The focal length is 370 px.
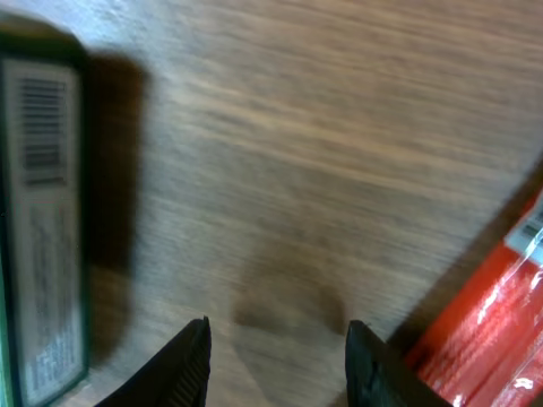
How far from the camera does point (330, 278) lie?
98 mm

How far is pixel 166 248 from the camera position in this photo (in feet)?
0.337

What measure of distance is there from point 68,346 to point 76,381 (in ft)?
0.046

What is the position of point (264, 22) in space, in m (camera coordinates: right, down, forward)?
(-0.002, -0.042, 0.085)

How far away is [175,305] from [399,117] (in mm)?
80

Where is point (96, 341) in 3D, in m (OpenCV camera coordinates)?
(-0.054, 0.043, 0.115)

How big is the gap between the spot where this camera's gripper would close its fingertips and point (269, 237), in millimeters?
26

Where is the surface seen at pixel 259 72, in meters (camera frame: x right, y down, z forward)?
(-0.003, -0.031, 0.088)

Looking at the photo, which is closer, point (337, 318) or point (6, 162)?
point (6, 162)

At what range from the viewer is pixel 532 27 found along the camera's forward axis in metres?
0.077

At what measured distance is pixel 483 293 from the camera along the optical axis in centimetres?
8.9

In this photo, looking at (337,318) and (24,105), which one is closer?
(24,105)

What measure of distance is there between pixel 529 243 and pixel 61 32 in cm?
12.1

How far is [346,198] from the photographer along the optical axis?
3.63 inches

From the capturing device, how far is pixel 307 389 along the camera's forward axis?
108mm

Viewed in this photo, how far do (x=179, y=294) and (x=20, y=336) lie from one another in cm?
3.8

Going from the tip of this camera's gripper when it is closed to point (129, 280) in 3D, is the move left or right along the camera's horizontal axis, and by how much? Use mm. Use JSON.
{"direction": "left", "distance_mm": 43}

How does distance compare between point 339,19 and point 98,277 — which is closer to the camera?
point 339,19

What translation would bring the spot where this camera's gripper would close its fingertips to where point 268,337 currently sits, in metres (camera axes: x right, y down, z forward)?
(-0.002, 0.004, 0.011)

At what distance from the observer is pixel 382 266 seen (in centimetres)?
9.5

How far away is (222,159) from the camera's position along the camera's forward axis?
94mm

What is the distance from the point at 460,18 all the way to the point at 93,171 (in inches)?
3.85

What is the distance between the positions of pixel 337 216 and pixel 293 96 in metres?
0.032

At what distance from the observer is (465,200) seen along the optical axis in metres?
0.088
